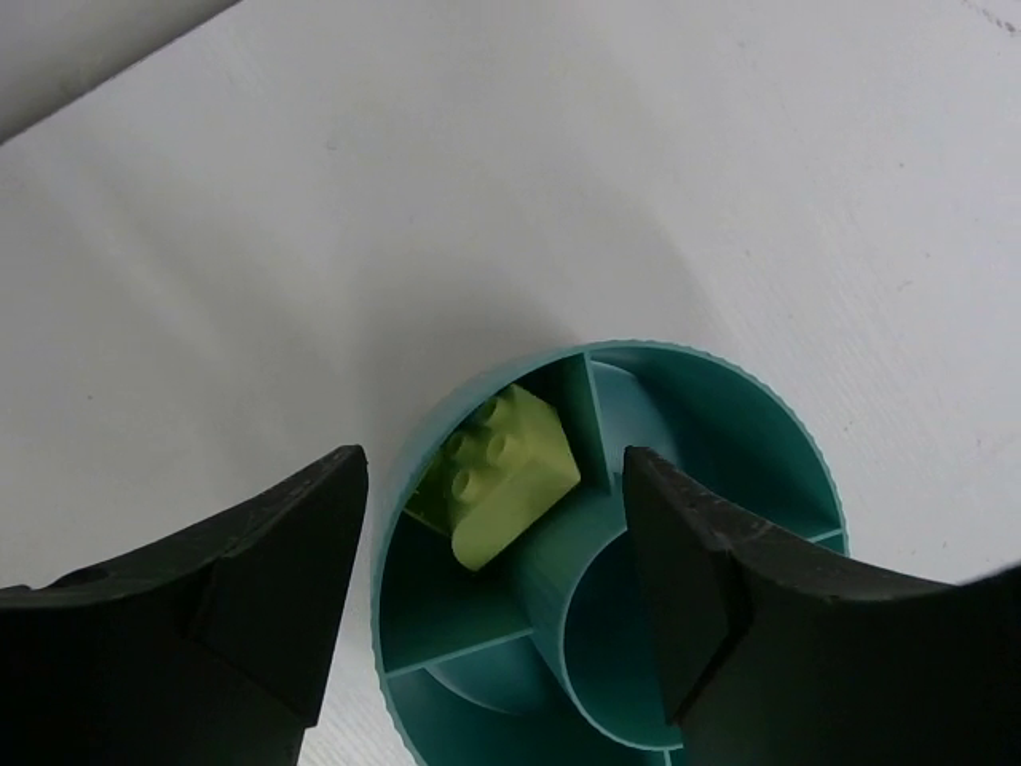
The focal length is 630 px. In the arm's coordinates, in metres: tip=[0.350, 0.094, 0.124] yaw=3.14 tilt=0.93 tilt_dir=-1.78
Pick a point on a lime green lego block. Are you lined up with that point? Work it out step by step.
Lime green lego block: pixel (508, 469)
Spot straight below the gripper: (471, 452)
Offset right in the image ≈ 0.007 m
Offset up in the image ≈ -0.004 m
Image right, in the arm's axes = (cos(yaw), sin(yaw)) = (cos(3.14), sin(3.14)) = (-1.000, 0.002)
Image up, in the arm's axes = (-sin(yaw), cos(yaw)) = (-0.002, -1.000)
Move = offset right × image right + offset up × image up = 0.007 × (-1.000, 0.002) + (-0.004) × (-0.002, -1.000) = (-0.007, 0.004) m
Target = tip + move = (0.350, 0.094) + (-0.007, 0.004) = (0.343, 0.098) m
Length of the move = √((-0.007)² + 0.004²) = 0.008 m
Lined up (within 0.02 m)? 0.008 < 0.02, so yes
